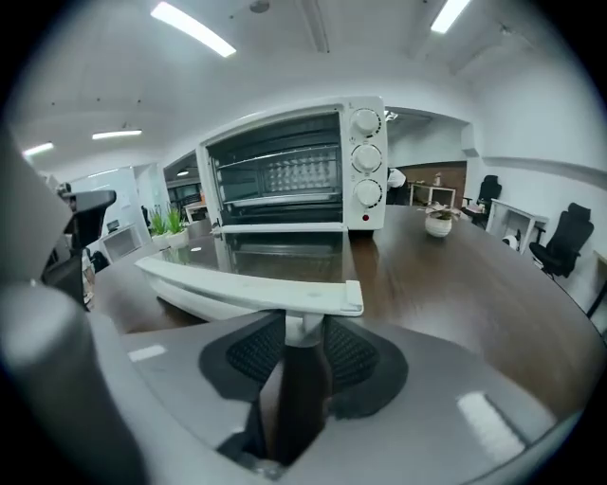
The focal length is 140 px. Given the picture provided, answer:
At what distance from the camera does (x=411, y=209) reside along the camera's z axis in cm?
50.7

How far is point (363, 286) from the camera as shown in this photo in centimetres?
15.6

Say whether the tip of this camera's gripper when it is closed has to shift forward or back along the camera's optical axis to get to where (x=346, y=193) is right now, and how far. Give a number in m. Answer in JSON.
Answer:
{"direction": "forward", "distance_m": 0.144}

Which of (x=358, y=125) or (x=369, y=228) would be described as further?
(x=369, y=228)

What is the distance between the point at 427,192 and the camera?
326.4 centimetres

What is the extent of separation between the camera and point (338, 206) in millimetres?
306

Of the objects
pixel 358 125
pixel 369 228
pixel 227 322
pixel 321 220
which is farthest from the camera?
pixel 321 220

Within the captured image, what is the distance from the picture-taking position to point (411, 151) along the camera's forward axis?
336.9 cm

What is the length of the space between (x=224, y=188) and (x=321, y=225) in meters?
0.288

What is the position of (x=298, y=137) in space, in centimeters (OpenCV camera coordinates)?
(-1.8, -24.3, 29.6)

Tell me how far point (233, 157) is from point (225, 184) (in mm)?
86

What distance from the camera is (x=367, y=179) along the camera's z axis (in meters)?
0.227

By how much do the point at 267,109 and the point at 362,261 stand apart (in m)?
0.322

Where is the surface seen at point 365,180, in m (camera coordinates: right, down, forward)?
(0.104, -0.104, 0.227)

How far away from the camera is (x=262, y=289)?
10.3cm

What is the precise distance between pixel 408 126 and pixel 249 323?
216.34 inches

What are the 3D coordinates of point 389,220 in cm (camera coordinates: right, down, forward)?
(25.2, -6.0, 39.4)

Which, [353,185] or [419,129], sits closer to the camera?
[353,185]

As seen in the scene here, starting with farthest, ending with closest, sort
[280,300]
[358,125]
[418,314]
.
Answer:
[358,125] → [418,314] → [280,300]

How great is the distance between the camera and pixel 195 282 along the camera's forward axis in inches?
4.28

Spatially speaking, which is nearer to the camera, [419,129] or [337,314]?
[337,314]

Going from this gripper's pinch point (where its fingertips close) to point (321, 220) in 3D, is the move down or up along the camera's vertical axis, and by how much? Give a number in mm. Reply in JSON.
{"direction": "up", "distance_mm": 99}

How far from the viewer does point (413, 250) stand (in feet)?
0.719

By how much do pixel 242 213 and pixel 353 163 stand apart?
1.009 ft

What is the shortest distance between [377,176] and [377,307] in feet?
0.680

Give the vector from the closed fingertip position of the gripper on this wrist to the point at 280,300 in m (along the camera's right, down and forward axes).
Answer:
(-0.011, -0.010, -0.010)

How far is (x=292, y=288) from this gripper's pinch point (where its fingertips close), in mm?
18
